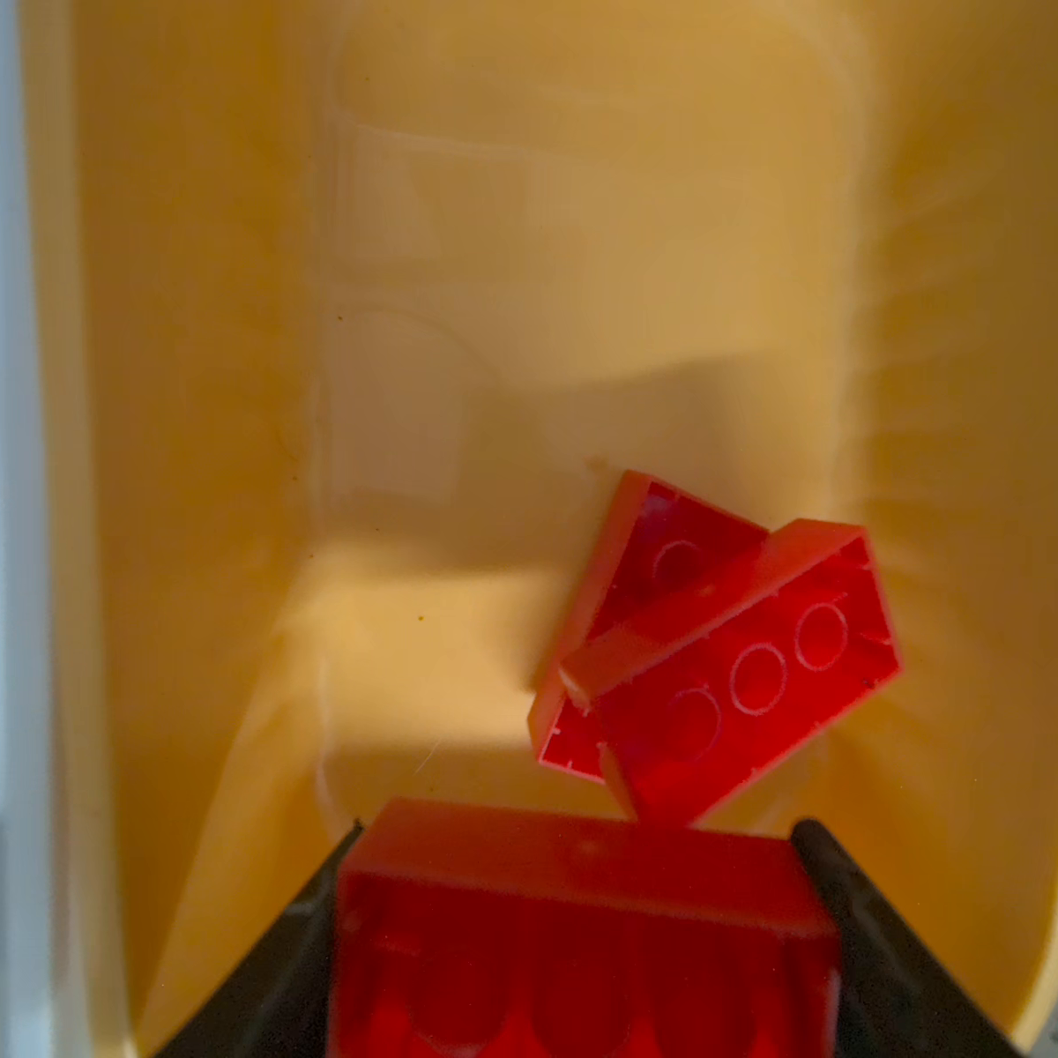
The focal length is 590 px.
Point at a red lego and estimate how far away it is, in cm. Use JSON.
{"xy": [535, 935], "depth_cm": 6.1}
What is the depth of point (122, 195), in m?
0.079
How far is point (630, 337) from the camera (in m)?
0.145
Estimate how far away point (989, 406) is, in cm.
11.8
